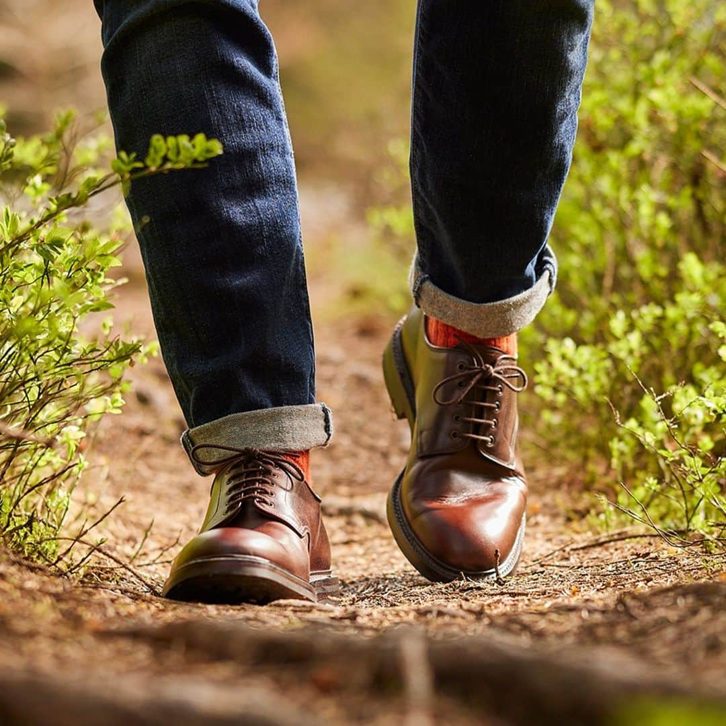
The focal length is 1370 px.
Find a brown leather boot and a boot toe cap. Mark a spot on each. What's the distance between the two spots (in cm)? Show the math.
Brown leather boot: at (457, 456), depth ≈ 116.6 cm
Boot toe cap: at (245, 549), depth ≈ 98.7 cm
Gap in the image plane ≈ 17.5 cm
Depth gap = 116.6 − 98.7 = 17.9 cm
Total distance = √(gap in the image plane² + depth gap²) = √(17.5² + 17.9²) = 25.0 cm
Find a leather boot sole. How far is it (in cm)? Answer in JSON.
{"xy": [394, 503], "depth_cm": 118.5}
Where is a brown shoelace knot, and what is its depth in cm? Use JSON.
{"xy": [249, 472], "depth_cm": 105.3}
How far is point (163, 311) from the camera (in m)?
1.073
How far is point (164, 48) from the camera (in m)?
1.039
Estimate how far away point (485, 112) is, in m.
1.091
